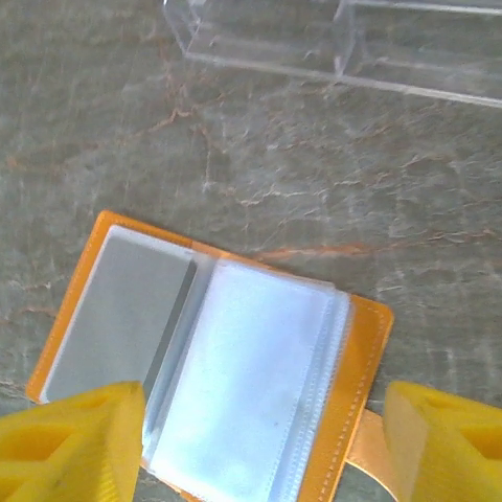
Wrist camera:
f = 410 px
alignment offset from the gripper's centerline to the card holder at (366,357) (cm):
4 to the right and 4 down
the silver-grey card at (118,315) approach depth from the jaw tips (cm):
10
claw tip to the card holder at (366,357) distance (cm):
8
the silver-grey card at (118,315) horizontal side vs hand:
left
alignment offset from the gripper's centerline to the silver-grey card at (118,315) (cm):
7 to the left and 5 down
